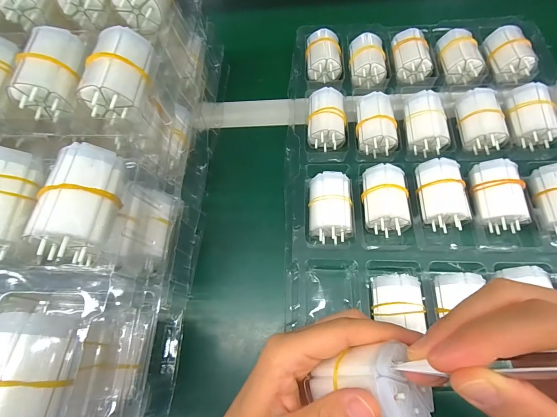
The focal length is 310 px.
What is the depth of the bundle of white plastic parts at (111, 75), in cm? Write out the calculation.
Edges: (131, 29), (96, 118)
Actual size ≈ 6.7 cm
Size in the image = sqrt((131 - 96)^2 + (118 - 29)^2) = 96 px
Depth = focal length * actual size / size in the image = 310 * 6.7 / 96 = 21.6 cm
